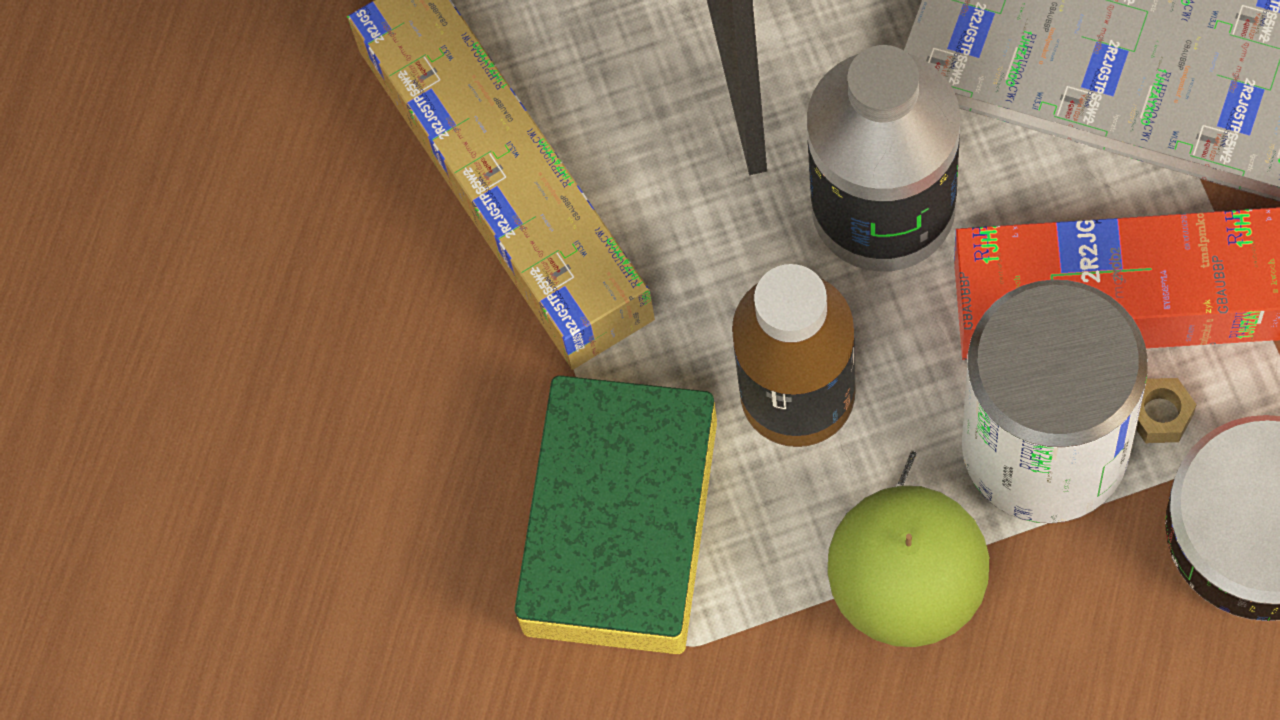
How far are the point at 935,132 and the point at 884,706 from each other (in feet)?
0.816

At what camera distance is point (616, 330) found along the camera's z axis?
4.607 ft

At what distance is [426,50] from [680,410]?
0.697 ft

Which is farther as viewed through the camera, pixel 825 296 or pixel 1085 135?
pixel 1085 135

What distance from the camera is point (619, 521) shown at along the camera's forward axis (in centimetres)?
135.2

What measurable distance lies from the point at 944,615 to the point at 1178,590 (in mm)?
116

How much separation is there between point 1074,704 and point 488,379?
301mm

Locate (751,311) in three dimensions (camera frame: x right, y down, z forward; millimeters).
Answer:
(47, -21, 1317)

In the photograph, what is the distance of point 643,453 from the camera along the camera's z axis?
1.362 meters

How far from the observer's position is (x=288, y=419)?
55.79 inches

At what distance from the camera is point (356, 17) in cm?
144.4

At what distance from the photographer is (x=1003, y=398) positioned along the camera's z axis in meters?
1.278

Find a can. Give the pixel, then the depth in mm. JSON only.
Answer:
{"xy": [1052, 400], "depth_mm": 1277}

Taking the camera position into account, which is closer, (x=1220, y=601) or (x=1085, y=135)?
(x=1220, y=601)

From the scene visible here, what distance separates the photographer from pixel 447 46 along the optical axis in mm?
1435

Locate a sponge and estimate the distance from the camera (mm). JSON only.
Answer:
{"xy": [617, 514], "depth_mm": 1353}

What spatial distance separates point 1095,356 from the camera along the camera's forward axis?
1.282 metres

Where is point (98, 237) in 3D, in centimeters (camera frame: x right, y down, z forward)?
(-25.3, -5.7, 145.7)
